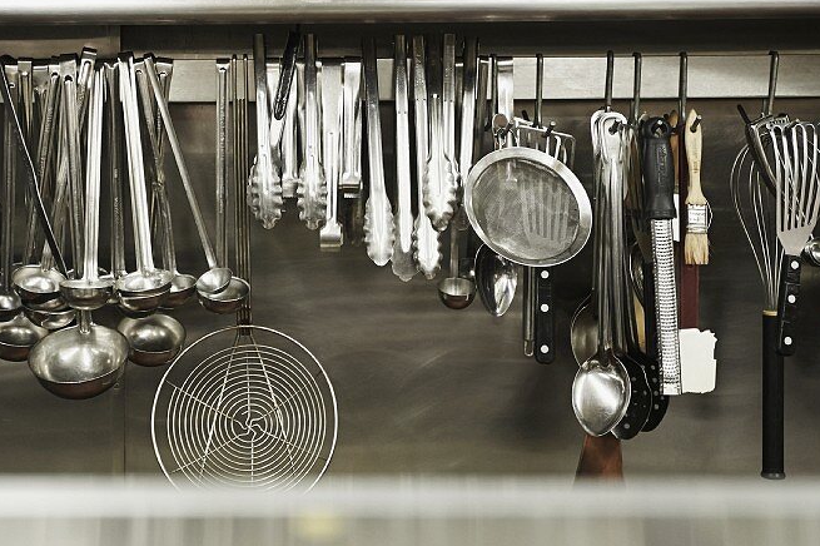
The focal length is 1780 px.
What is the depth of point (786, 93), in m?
2.167
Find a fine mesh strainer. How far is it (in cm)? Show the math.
Position in the image: (528, 207)
Opposite edges: (473, 167), (582, 248)
Apparent size = √((582 − 473)² + (248 − 167)²) = 136 px
Actual size ≈ 15.4 cm
Distance = focal length × actual size ÷ apparent size = 1780 × 15.4 ÷ 136 = 201.6 cm
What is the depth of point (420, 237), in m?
2.007
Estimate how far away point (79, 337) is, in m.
2.055
